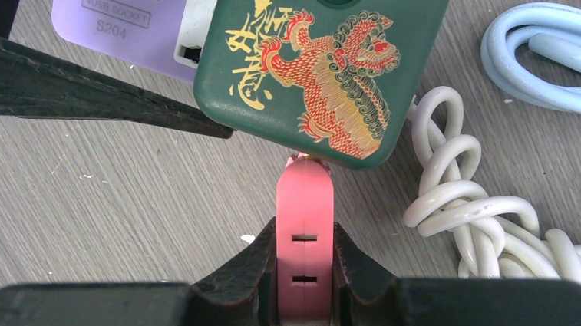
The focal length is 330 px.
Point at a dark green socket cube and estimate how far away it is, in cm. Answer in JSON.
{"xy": [313, 63], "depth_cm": 8.4}
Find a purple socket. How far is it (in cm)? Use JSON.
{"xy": [128, 28], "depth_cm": 14.8}
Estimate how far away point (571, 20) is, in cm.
13.9
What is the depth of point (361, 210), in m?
0.18
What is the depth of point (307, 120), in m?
0.09
